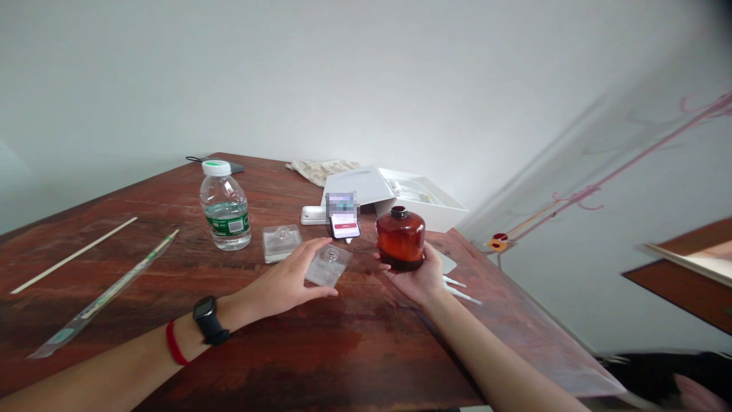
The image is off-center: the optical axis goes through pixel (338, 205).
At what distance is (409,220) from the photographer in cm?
26.2

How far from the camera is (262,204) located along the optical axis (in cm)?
52.0

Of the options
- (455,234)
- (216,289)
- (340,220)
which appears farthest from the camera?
(455,234)

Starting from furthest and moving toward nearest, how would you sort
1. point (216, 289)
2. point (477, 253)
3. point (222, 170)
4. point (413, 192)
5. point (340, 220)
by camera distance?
point (413, 192) > point (477, 253) > point (340, 220) > point (216, 289) > point (222, 170)

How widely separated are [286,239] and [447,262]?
1.189 ft

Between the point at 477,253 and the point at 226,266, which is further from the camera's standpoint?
the point at 477,253

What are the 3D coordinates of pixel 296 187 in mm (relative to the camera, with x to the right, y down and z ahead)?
(-158, -92, 672)

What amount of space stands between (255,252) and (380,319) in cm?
27.0

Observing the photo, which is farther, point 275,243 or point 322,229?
point 322,229

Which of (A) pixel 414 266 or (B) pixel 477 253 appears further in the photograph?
(B) pixel 477 253

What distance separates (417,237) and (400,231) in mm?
29

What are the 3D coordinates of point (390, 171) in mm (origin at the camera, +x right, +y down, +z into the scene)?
(211, -183, 726)

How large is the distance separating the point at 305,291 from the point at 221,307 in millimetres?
101

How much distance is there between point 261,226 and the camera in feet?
1.386

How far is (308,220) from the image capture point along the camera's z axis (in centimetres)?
44.6

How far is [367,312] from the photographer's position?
0.290m

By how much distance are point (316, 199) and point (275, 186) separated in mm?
166

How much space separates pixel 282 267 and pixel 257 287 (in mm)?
44

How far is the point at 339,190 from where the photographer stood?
0.564m

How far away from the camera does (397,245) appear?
0.914ft

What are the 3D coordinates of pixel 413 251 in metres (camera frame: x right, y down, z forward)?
(0.120, 0.097, 0.284)

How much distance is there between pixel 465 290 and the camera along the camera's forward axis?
36.9 centimetres

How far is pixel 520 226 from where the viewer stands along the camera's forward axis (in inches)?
41.65
